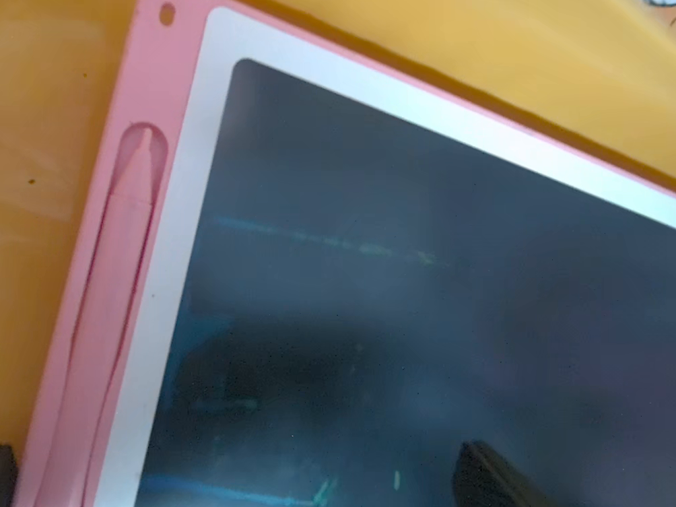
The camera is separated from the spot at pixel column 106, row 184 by 9.0 centimeters.
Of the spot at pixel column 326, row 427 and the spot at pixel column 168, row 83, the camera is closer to the spot at pixel column 168, row 83.
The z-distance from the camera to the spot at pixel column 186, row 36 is 9.3 centimeters.
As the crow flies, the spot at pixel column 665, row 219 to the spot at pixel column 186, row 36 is 15.8 centimeters.
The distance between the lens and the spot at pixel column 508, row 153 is 13.6 centimeters.
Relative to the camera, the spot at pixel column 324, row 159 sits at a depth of 10.9 centimeters.
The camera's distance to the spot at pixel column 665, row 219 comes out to 16.9 centimeters.
